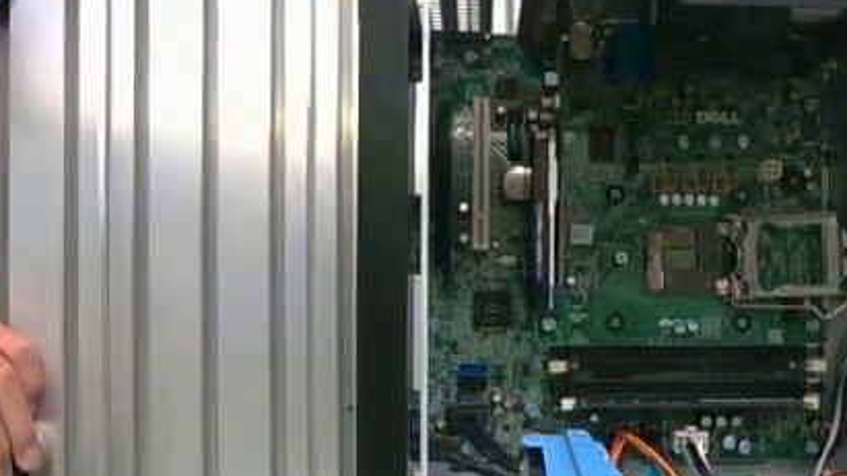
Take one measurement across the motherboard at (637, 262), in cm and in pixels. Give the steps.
Actual size ≈ 20.7 cm
Edges: (636, 428), (639, 70)
Apparent size = √((639 − 636)² + (428 − 70)²) = 358 px
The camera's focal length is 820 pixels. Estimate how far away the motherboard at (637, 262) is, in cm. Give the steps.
Distance from the camera = focal length × actual size / apparent size = 820 × 20.7 / 358 = 47.4 cm
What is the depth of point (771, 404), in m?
0.466
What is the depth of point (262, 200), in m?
0.482
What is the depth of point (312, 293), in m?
0.484
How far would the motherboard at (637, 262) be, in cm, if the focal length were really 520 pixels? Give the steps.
Distance from the camera = focal length × actual size / apparent size = 520 × 20.7 / 358 = 30.1 cm
